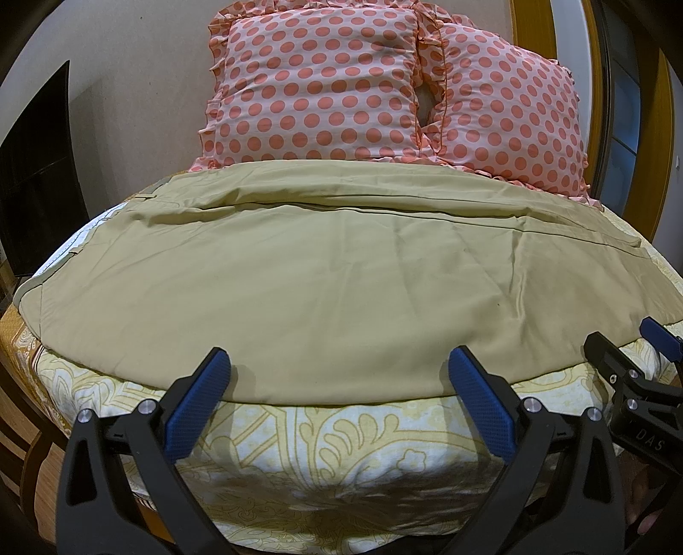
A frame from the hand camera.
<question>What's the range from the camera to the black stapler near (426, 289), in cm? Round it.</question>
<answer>not visible</answer>
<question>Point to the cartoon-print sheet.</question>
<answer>not in the image</answer>
<question>Camera-to-yellow patterned sheet near (342, 444) range, in cm? Round it.</question>
<answer>roughly 9cm</answer>
